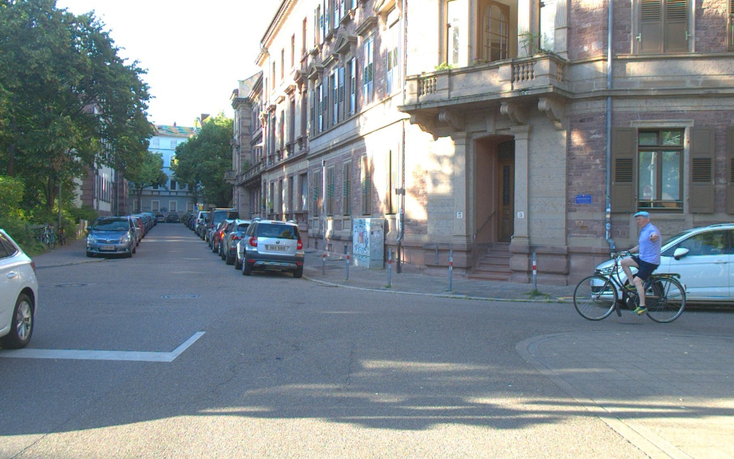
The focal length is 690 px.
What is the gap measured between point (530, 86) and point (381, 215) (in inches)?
294

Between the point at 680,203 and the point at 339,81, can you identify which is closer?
the point at 680,203

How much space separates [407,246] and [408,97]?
4428 millimetres

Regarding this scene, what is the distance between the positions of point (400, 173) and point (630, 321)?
484 inches

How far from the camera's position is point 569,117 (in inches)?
699

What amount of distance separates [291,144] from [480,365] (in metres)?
33.8

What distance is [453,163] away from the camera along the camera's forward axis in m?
20.1

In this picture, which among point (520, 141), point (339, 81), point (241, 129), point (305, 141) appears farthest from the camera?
point (241, 129)

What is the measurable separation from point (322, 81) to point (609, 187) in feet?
58.8

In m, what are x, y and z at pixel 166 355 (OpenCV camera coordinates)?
(-2.05, 1.22, 7.08)

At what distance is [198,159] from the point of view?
260 feet

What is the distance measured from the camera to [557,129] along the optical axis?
17925 millimetres

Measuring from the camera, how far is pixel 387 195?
2327cm

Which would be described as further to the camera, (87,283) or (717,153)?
(717,153)

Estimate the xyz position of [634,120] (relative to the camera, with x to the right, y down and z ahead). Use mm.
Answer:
(6596, -2565, 17027)

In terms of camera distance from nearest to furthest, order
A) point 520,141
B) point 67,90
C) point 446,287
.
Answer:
1. point 446,287
2. point 520,141
3. point 67,90

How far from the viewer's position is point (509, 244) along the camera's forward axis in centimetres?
2012

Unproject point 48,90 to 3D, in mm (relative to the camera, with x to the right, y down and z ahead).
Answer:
(-16670, -6949, 36066)

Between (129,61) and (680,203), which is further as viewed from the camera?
(129,61)

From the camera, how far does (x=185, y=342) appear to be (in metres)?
7.73

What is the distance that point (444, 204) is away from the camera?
20.4 meters

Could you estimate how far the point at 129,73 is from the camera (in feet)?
116

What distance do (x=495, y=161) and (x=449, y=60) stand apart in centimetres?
317
